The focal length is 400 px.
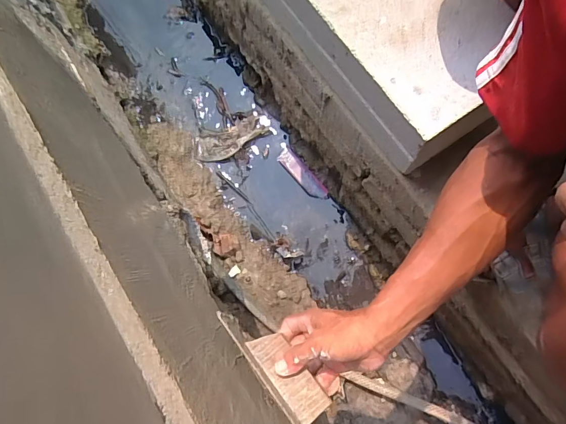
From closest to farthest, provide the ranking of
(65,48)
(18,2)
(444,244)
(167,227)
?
(444,244), (167,227), (18,2), (65,48)

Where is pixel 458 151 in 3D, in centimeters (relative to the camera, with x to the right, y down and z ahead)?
(26.6, -9.2, 59.6)

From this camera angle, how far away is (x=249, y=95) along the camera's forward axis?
3.450 feet

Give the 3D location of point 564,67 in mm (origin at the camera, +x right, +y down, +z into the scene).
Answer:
(195, -100, 268)

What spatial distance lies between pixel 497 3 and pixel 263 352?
50.8cm

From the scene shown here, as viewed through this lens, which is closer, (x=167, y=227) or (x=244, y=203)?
(x=167, y=227)

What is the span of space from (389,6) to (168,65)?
74.6cm

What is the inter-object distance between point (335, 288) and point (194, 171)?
458mm

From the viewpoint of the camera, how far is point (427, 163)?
1.988ft

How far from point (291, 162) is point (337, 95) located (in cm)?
37.5

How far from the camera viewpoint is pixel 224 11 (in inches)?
35.90

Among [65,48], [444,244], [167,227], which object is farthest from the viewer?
[65,48]

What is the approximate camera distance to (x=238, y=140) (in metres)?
1.03

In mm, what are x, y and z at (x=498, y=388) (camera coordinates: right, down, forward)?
(408, 334, 741)

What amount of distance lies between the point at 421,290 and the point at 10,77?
0.44m

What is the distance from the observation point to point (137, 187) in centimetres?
58.1

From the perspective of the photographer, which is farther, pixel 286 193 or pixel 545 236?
pixel 286 193

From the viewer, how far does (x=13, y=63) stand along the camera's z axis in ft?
1.36

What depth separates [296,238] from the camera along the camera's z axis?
0.96 meters

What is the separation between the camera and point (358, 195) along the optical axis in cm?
81.5

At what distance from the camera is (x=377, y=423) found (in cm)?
85.1

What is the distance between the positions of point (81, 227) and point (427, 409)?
0.74m

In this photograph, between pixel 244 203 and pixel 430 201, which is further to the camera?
pixel 244 203
